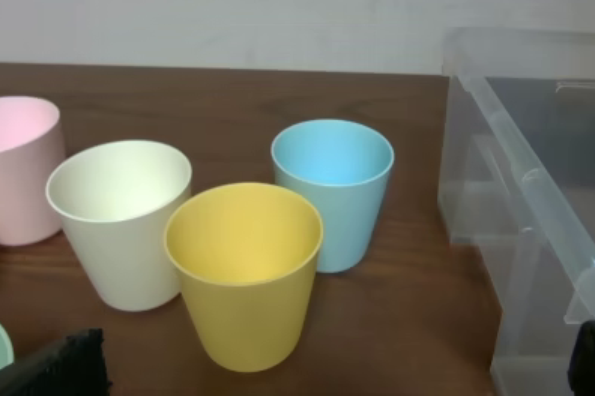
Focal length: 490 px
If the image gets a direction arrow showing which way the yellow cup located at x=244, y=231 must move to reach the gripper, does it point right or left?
right

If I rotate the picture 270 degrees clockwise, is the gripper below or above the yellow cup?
above

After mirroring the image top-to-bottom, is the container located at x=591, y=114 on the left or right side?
right

